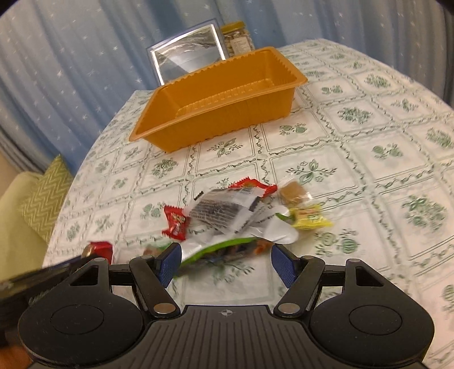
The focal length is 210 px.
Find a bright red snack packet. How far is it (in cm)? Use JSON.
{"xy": [177, 220], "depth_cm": 21.9}
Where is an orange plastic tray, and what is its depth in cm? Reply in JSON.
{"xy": [178, 108], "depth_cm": 43.9}
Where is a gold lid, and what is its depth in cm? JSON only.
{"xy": [235, 26], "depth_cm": 44.6}
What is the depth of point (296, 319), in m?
0.054
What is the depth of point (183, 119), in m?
0.267
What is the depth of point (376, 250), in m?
0.138
